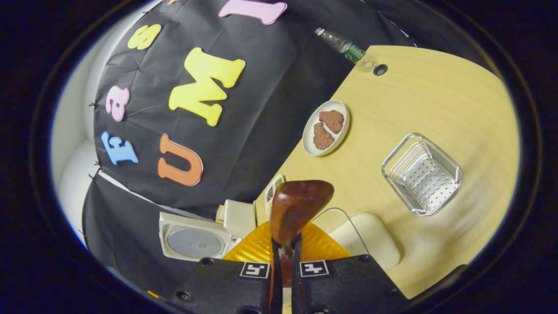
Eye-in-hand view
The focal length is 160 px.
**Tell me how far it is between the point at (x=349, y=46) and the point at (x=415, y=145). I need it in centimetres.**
35.1

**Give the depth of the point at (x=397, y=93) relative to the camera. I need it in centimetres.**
26.5

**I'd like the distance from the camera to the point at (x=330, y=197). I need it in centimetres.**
7.6

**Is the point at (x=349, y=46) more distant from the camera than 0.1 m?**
Yes

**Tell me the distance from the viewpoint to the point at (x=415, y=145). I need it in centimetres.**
20.3

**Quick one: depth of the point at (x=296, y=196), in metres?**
0.074

